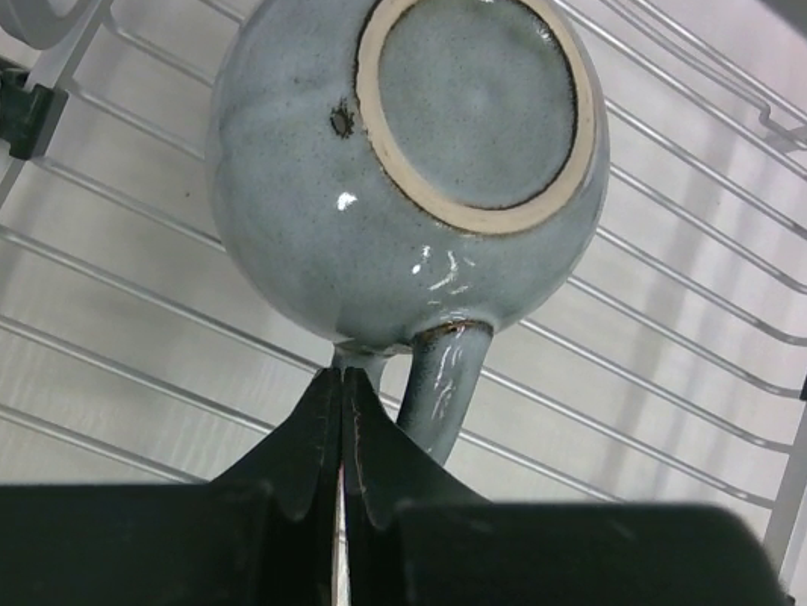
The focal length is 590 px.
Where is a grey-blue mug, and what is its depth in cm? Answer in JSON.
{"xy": [409, 141], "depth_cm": 10.6}
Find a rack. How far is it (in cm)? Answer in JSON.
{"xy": [12, 341], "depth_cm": 20.9}
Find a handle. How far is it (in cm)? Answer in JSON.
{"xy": [35, 12], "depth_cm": 12.0}
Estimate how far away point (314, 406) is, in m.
0.11
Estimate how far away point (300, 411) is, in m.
0.11
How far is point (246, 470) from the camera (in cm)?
8.4
